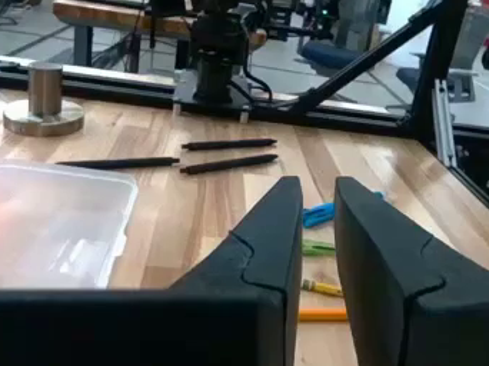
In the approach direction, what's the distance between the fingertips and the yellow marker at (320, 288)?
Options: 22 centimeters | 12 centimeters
22 centimeters
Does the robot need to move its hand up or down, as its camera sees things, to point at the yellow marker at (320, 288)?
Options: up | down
down
